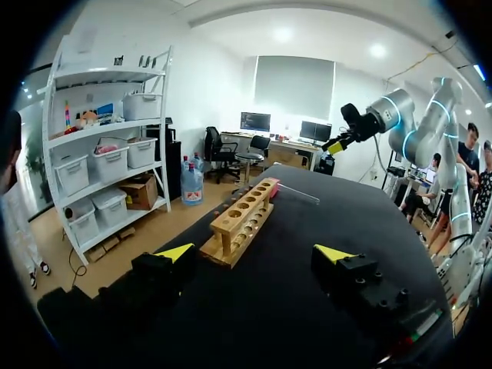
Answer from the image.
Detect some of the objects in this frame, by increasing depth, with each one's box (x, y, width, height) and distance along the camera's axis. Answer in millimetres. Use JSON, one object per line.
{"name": "wooden test tube rack", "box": [200, 178, 78, 90], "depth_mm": 245}
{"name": "white plastic storage bin", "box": [122, 93, 40, 28], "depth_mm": 952}
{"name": "white plastic storage bin", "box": [128, 138, 29, 30], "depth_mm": 1128}
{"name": "cardboard box", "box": [118, 174, 40, 36], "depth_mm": 1211}
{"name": "blue water jug", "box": [181, 163, 22, 42], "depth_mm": 1699}
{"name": "round stool", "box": [234, 152, 30, 33], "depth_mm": 1828}
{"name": "black office chair", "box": [204, 126, 36, 58], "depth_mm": 2387}
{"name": "computer monitor", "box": [300, 121, 31, 21], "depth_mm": 2516}
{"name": "computer monitor", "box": [241, 112, 30, 20], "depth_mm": 2865}
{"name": "white desk", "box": [221, 132, 100, 39], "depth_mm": 2961}

